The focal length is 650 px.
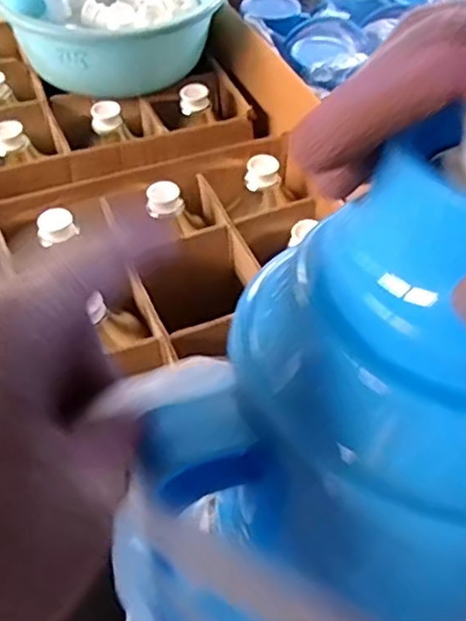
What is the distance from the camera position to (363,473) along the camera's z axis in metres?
0.193

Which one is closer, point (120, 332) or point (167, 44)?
point (120, 332)

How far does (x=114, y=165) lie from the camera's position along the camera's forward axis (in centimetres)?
97.3

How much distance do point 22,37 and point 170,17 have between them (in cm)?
24.0

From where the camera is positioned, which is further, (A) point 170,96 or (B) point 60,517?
(A) point 170,96

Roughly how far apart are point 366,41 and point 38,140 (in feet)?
1.863

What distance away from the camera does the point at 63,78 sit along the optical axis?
3.348ft

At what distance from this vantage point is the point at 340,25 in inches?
42.54

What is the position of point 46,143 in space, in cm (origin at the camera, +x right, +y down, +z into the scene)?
(-30.9, -27.7, 108.0)

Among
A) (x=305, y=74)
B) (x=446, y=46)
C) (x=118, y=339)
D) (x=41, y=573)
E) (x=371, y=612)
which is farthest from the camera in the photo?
(x=305, y=74)

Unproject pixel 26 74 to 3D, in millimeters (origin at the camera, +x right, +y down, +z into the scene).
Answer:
(-366, -418, 1157)

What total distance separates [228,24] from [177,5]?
93 millimetres

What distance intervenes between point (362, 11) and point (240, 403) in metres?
1.099

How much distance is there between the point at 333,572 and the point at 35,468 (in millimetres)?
124

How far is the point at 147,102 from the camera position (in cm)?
106.0

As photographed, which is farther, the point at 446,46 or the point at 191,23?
the point at 191,23

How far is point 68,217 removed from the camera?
837 millimetres

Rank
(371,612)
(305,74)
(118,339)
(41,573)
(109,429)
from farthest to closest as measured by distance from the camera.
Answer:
(305,74), (118,339), (371,612), (109,429), (41,573)

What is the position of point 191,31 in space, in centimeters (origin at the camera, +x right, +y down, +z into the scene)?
(-6.9, -45.9, 108.3)

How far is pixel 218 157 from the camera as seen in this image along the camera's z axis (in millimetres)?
947

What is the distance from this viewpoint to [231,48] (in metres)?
1.127

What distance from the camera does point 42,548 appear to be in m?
0.136

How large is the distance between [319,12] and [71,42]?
0.428 metres
